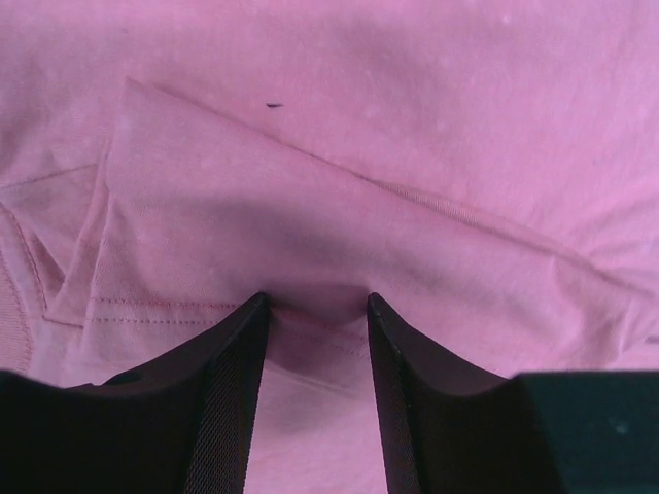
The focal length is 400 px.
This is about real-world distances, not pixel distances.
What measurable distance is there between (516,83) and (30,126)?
0.160 meters

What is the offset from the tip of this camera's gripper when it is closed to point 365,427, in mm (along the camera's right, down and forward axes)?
(21, 59, 28)

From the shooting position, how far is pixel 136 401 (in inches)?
2.01

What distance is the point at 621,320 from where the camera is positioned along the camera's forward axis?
168mm

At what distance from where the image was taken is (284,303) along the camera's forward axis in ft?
0.503

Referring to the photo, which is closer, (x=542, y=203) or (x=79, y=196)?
(x=79, y=196)

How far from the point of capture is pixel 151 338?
150mm

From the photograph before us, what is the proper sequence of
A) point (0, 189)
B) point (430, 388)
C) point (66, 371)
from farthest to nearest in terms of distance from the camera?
1. point (66, 371)
2. point (0, 189)
3. point (430, 388)

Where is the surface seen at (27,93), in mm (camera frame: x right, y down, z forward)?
(-93, -48, 121)

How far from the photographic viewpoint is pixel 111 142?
128 millimetres

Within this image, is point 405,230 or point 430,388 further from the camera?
point 405,230

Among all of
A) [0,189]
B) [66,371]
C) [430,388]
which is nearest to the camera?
[430,388]

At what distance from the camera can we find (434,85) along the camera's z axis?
136 mm

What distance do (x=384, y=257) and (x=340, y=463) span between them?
100mm

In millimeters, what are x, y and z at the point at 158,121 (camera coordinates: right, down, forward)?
(-56, -42, 129)

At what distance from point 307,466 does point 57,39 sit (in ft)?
0.606

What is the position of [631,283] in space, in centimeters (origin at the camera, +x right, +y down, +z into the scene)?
(12.5, 1.3, 16.6)

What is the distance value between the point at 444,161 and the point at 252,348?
92 millimetres

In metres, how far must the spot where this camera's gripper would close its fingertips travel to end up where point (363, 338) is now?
0.028

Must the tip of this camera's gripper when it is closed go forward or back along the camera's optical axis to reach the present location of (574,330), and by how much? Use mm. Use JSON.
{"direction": "forward", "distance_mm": 24}

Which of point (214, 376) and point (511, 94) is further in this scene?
point (511, 94)

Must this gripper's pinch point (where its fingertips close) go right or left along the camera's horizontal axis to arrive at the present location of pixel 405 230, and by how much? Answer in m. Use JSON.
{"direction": "right", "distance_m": 0.033}

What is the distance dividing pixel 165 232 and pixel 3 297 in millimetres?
62

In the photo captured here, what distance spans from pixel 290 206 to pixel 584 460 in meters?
0.119

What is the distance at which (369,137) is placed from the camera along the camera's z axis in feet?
0.458

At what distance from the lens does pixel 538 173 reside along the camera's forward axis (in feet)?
0.489

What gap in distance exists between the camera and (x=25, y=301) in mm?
141
